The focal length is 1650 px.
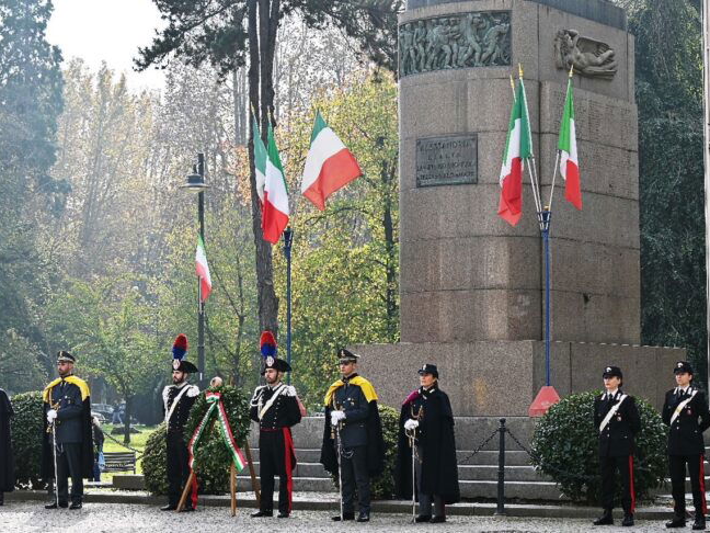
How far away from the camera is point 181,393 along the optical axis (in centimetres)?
1960

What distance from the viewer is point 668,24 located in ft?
122

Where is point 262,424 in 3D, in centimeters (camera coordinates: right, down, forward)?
(-104, 179, 1860)

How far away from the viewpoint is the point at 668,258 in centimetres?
3530

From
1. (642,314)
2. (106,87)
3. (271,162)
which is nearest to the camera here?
(271,162)

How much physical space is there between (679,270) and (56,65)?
44524 millimetres

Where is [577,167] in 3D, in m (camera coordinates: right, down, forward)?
(2.85, -1.27, 21.11)

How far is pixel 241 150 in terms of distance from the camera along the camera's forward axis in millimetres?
53071

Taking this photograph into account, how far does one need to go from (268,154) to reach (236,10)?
15.6 metres

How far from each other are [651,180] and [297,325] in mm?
11551

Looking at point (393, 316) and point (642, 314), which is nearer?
point (642, 314)

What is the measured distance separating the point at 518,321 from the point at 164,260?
48115mm

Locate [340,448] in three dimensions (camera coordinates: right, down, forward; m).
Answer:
(-0.16, 1.98, 18.05)

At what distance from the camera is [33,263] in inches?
2399

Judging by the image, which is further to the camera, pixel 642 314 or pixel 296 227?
pixel 296 227

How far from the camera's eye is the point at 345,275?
4319 cm

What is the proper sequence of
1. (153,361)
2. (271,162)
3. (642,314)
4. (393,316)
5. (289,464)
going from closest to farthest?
(289,464) < (271,162) < (642,314) < (393,316) < (153,361)

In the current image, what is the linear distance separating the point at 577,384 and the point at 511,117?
11.4ft

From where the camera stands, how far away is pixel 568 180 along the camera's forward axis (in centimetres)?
2058

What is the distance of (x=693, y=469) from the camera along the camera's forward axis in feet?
55.7

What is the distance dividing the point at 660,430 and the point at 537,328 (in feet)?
12.3

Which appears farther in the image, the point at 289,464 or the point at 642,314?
the point at 642,314

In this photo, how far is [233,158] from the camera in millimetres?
61846
